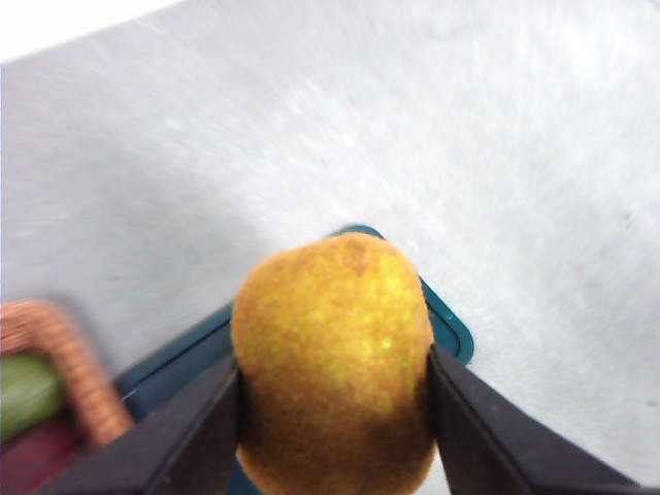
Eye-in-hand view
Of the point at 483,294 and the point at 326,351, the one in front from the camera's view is the point at 326,351.
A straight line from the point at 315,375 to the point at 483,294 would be 0.366 metres long.
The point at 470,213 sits 0.476 metres from the camera.
